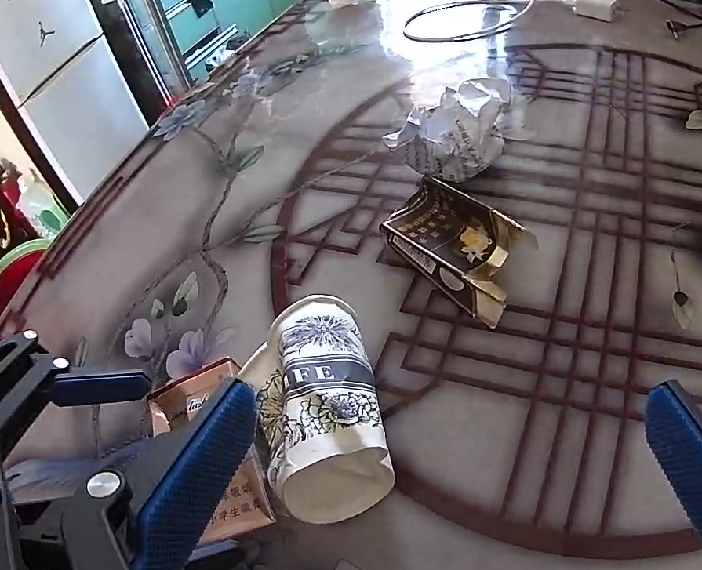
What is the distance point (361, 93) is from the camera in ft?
1.332

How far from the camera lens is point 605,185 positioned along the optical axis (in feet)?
0.892

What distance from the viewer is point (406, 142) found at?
11.14 inches

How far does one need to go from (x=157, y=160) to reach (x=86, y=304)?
166mm

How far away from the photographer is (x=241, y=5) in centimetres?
216.5

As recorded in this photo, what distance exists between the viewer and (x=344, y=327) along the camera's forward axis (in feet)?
0.723

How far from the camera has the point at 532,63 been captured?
37.9cm

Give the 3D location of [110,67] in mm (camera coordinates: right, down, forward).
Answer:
(-1003, -823, 1616)

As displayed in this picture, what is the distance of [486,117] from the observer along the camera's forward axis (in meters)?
0.270

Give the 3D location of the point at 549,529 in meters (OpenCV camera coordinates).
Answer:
(0.077, 0.105, 0.171)

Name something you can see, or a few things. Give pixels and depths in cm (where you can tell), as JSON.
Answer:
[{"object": "tan pack", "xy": [198, 397]}, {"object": "cup", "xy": [324, 412], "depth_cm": 18.3}]

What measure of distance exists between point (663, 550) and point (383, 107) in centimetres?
36.6

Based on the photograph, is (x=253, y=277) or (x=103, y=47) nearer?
(x=253, y=277)

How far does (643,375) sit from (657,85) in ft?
0.917

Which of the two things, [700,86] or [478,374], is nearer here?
[478,374]

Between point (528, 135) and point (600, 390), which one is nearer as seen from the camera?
point (600, 390)

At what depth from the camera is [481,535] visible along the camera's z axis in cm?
17.8

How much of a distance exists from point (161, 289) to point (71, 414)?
0.357ft
